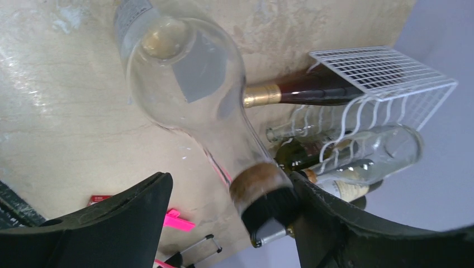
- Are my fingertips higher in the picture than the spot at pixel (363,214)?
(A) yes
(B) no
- A
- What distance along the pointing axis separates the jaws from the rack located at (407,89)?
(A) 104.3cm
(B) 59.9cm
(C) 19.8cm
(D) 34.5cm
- C
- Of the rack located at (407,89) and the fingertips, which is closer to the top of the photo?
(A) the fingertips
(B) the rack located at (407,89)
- B
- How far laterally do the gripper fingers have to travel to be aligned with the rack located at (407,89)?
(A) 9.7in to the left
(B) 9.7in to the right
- B
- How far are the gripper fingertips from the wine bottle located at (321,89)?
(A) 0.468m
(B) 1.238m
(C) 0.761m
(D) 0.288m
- D
